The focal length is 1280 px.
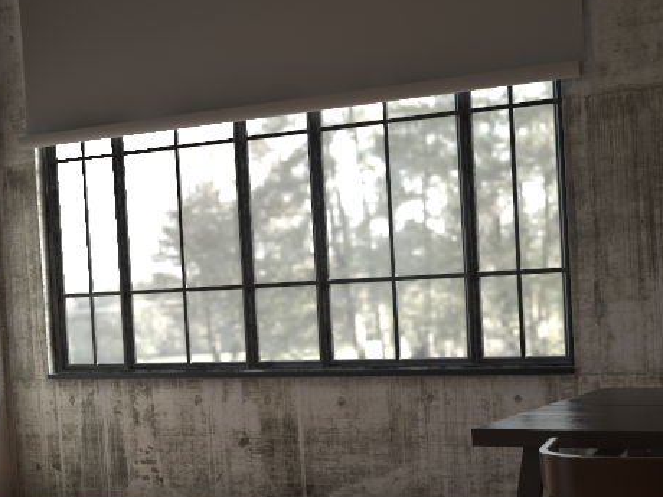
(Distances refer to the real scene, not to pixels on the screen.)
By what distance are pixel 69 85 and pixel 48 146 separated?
0.48 metres

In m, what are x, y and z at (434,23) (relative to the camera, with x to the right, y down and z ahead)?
(0.65, -1.41, 8.13)

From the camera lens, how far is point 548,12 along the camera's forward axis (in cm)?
774

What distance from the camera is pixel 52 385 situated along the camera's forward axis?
9.85 metres

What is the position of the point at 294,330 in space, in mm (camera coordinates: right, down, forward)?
(-255, 571, 8845)

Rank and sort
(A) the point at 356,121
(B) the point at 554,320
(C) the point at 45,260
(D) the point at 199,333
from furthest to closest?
(C) the point at 45,260, (D) the point at 199,333, (A) the point at 356,121, (B) the point at 554,320

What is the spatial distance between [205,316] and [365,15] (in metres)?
2.45

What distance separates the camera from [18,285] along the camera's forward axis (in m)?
10.0

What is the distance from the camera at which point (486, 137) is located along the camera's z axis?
8.11 metres

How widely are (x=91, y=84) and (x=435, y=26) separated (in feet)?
9.33

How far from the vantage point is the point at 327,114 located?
8695mm

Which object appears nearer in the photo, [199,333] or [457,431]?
[457,431]

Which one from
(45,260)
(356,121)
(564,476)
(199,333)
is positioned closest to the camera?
(564,476)

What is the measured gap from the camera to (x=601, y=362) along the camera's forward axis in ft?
25.0

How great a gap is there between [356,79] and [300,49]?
1.63ft

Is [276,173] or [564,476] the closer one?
[564,476]

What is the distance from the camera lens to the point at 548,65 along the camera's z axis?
7626 mm

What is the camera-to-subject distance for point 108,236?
31.8ft

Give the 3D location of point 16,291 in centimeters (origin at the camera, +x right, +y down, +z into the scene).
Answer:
(-246, 34, 1003)

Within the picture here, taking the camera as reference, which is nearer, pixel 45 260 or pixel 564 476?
pixel 564 476

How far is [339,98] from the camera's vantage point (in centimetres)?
836

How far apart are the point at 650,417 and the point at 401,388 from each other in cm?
339

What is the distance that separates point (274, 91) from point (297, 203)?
0.78 metres
